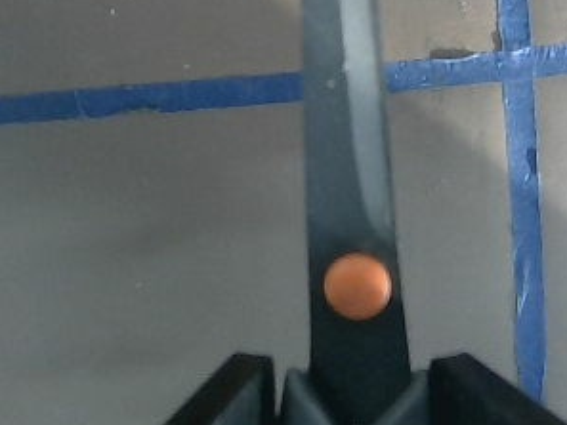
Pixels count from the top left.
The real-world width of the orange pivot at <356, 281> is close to 0.5 inches.
